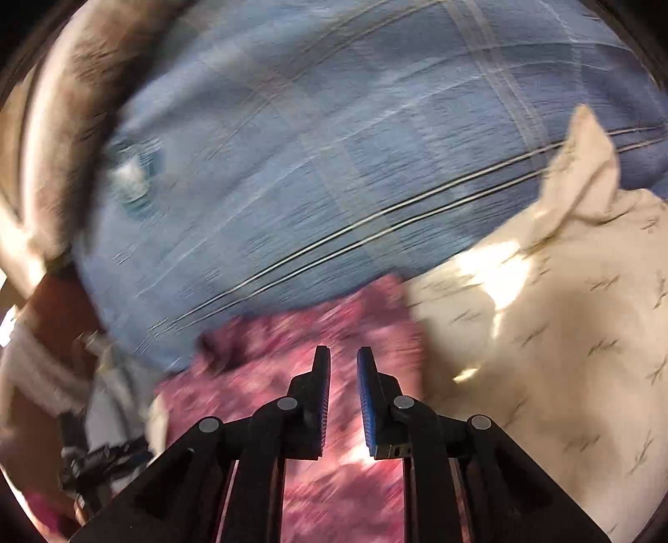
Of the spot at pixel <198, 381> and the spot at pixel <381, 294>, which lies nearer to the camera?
The spot at pixel <381, 294>.

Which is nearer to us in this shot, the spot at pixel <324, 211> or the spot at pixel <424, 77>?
The spot at pixel <424, 77>.

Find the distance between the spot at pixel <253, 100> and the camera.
6.2 inches.

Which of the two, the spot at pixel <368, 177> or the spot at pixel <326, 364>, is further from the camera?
The spot at pixel <368, 177>.

